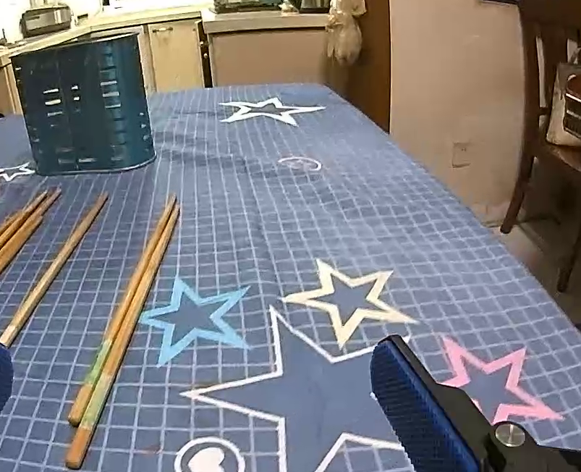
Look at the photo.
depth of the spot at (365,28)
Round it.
About 1.38 metres
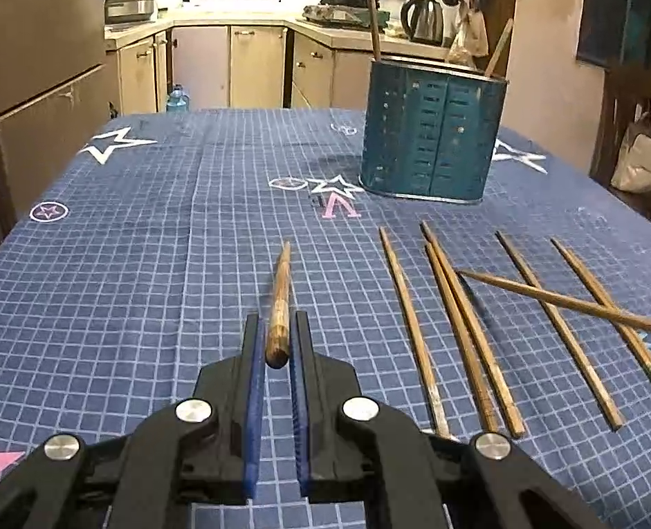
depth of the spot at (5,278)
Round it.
About 0.27 metres
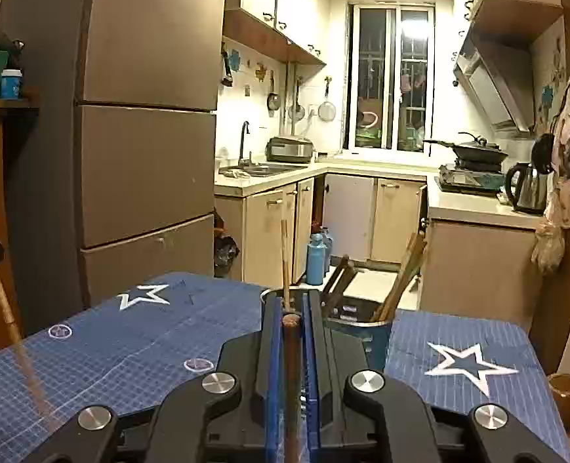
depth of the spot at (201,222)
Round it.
About 1.33 metres
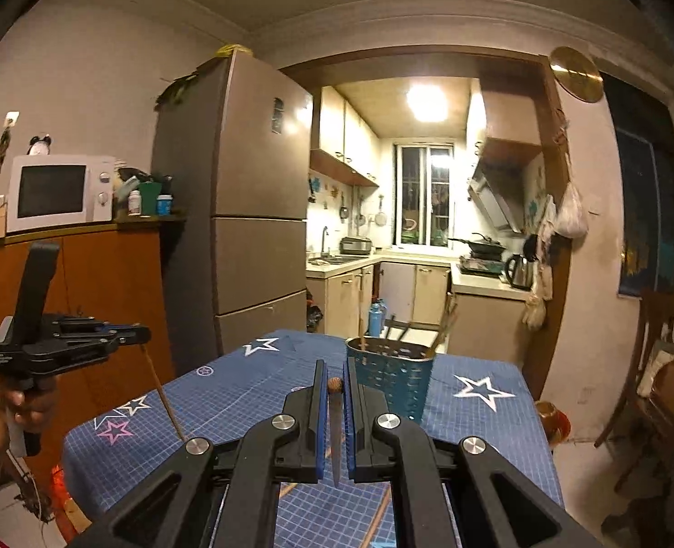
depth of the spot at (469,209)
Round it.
About 3.09 metres
